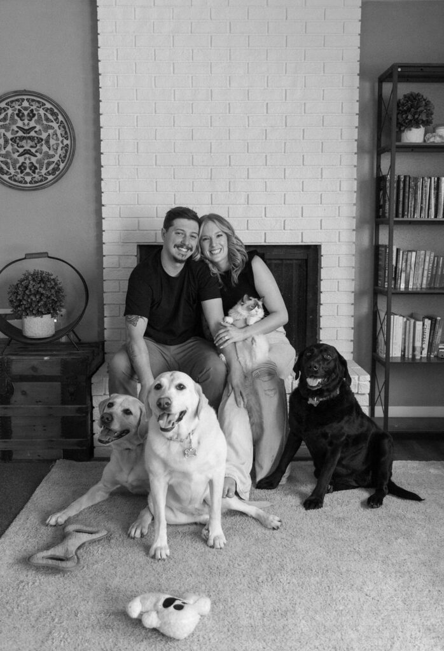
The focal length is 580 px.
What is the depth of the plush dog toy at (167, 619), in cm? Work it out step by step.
Endpoints: (125, 609), (208, 613)
Actual span ~ 22.7 cm
Span in the image = sqrt((208 - 125)**2 + (613 - 609)**2) = 83 px
Depth = focal length * actual span / span in the image = 580 * 22.7 / 83 = 158.6 cm
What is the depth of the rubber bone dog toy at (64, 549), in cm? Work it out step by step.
Endpoints: (28, 561), (107, 531)
Actual span ~ 28.1 cm
Span in the image = sqrt((107 - 28)**2 + (561 - 531)**2) = 85 px
Depth = focal length * actual span / span in the image = 580 * 28.1 / 85 = 191.7 cm
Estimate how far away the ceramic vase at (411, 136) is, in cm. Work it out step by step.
Endpoints: (400, 135), (424, 135)
Actual span ~ 13.6 cm
Span in the image = 424 - 400 = 24 px
Depth = focal length * actual span / span in the image = 580 * 13.6 / 24 = 328.7 cm
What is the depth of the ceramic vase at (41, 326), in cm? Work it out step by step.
Endpoints: (22, 328), (55, 326)
Actual span ~ 18.2 cm
Span in the image = sqrt((55 - 22)**2 + (328 - 326)**2) = 33 px
Depth = focal length * actual span / span in the image = 580 * 18.2 / 33 = 319.9 cm
